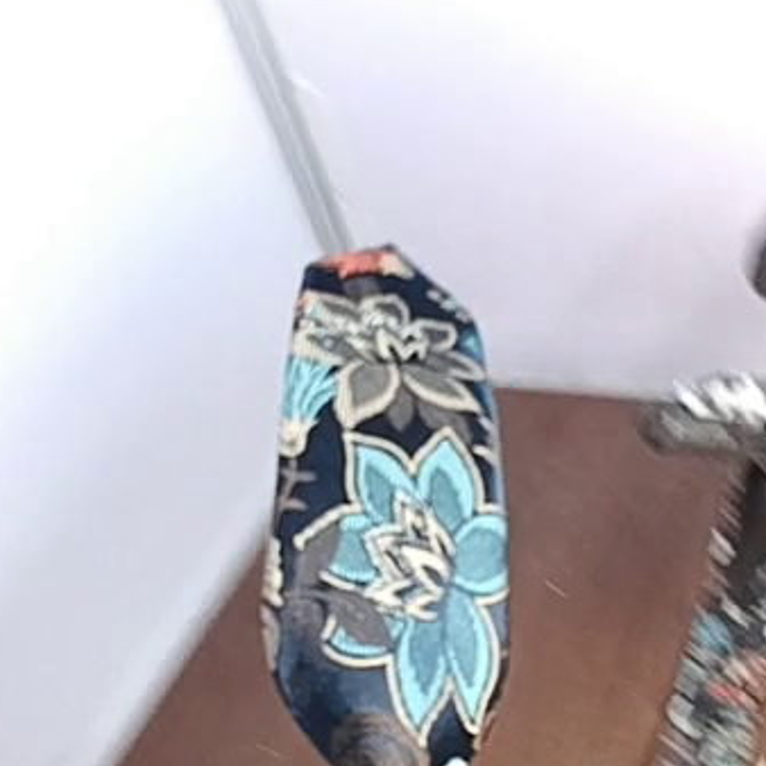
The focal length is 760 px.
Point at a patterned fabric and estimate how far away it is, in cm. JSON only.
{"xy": [381, 615], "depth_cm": 8.9}
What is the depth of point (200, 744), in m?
0.599
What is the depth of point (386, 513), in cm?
9.7
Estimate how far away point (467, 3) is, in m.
0.616
